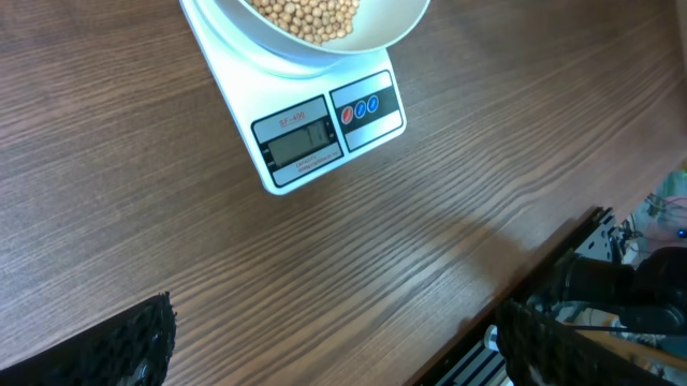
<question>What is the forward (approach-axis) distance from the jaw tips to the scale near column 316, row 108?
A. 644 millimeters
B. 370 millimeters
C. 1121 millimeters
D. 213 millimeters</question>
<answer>D</answer>
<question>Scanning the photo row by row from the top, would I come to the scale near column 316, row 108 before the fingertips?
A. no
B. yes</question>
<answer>B</answer>
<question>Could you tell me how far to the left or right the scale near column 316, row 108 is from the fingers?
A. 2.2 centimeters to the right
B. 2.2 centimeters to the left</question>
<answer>B</answer>
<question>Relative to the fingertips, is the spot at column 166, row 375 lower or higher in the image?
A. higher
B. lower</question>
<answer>B</answer>
